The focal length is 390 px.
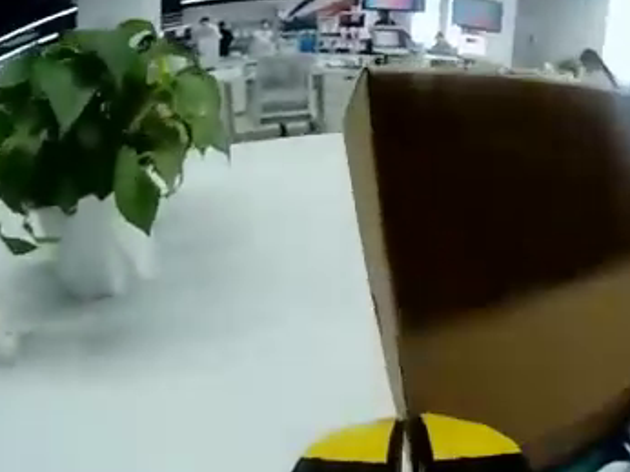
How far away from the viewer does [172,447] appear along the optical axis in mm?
247

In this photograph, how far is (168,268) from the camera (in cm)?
46.2

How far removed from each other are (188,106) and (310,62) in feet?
8.979

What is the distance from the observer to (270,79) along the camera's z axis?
2875 millimetres

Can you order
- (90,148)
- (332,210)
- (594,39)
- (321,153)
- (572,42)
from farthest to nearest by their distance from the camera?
(572,42), (594,39), (321,153), (332,210), (90,148)

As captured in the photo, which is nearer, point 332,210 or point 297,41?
point 332,210

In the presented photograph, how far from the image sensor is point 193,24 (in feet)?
17.829

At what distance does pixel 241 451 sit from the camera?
0.802 ft

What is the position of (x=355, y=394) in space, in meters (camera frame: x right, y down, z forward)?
(0.028, 0.123, 0.282)

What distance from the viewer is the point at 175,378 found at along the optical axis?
309 mm

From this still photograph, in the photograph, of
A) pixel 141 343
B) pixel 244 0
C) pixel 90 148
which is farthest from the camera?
pixel 244 0

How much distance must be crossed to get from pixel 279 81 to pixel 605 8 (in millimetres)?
4818

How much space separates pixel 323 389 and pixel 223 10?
22.249 feet

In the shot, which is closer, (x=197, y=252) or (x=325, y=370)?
(x=325, y=370)

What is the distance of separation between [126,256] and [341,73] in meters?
2.750

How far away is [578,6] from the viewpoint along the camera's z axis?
4.061 m

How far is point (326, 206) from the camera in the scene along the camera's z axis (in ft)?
1.917

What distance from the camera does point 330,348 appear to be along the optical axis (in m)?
0.329

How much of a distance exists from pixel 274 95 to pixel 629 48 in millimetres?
4715

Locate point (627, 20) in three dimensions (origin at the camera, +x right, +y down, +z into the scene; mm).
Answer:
(4029, -3118, 3347)

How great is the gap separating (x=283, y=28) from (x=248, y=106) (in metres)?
3.628

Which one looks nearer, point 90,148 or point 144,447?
point 144,447

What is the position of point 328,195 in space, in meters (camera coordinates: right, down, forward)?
(0.021, -0.065, 0.621)
